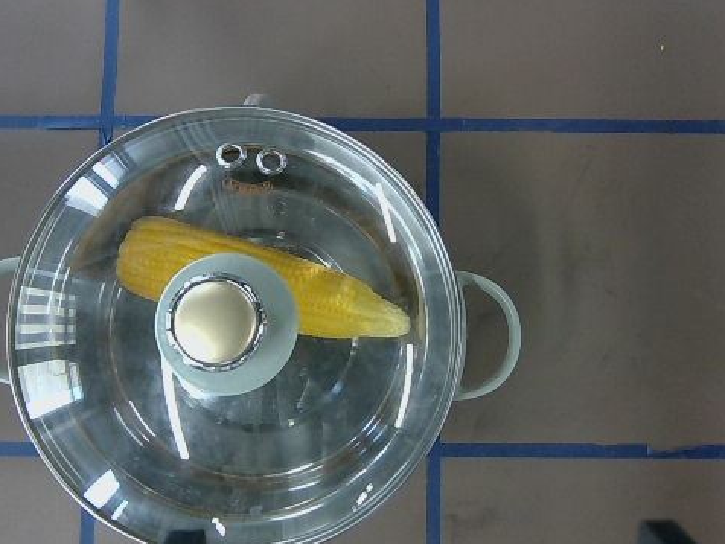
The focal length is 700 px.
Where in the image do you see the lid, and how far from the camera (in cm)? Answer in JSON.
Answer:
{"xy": [215, 320], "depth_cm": 31.8}

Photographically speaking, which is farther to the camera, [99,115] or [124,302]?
[99,115]

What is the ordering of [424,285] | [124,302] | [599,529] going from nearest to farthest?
[424,285] → [124,302] → [599,529]

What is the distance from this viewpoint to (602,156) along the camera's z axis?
520 millimetres

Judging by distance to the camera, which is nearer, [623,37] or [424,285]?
[424,285]

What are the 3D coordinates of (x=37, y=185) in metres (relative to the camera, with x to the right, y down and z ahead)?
(-0.239, -0.064, 0.521)

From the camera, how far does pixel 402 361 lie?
0.43 meters

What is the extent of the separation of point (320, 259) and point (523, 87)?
0.20 meters

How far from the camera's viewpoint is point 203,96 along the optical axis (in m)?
0.53

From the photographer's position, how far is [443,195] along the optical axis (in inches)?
20.39

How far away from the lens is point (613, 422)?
503 mm

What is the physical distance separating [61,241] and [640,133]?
0.41 meters

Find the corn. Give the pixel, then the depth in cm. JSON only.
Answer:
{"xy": [314, 296], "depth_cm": 42.4}

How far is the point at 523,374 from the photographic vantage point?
0.51 m

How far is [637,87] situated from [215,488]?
0.41m

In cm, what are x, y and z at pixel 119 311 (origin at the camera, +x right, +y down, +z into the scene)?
(-15.2, 2.5, 44.2)

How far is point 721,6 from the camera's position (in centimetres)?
53.0

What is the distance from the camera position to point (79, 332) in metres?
0.42

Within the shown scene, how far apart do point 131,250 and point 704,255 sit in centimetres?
40.0
